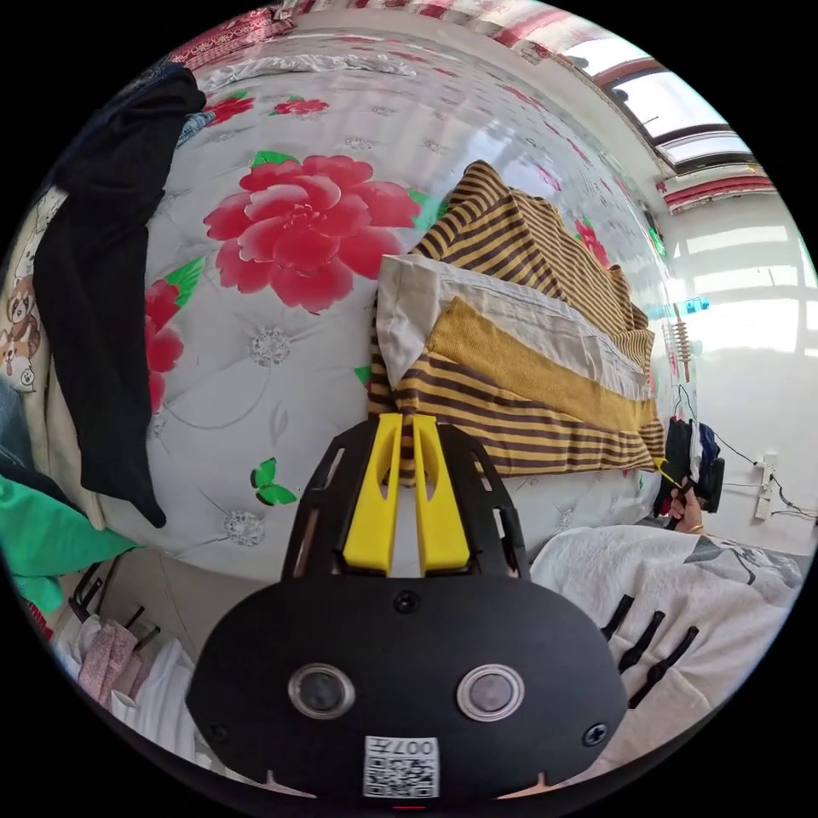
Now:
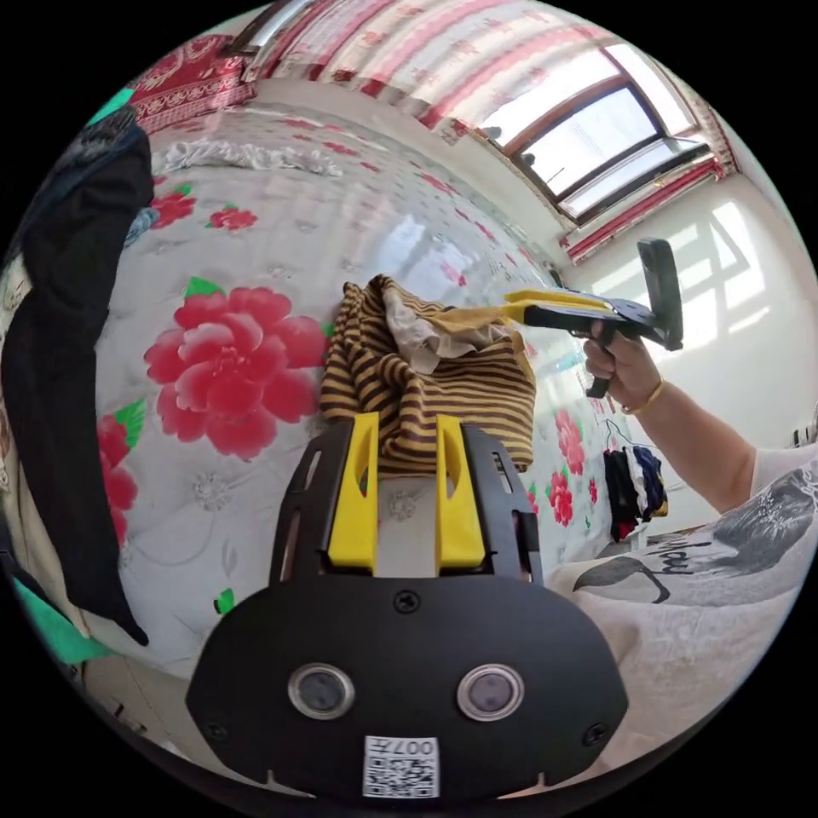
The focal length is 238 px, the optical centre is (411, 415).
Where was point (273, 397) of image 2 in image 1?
[351, 251]
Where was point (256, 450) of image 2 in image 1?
[326, 302]
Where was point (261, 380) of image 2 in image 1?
[337, 234]
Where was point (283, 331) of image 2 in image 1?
[364, 192]
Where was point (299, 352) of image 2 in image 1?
[383, 212]
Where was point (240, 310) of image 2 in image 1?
[316, 173]
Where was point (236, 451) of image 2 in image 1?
[303, 302]
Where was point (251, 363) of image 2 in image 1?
[328, 218]
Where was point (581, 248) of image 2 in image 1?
[678, 198]
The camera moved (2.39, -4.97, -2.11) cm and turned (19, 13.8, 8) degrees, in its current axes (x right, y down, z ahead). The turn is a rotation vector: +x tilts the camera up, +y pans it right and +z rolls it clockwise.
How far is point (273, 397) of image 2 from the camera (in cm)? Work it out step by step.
Same point in image 1: (351, 251)
Lens distortion: too large to triangulate
Depth by eye ≈ 20.7 cm
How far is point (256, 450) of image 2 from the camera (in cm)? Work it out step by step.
Same point in image 1: (326, 302)
Lens distortion: too large to triangulate
Depth by eye ≈ 18.4 cm
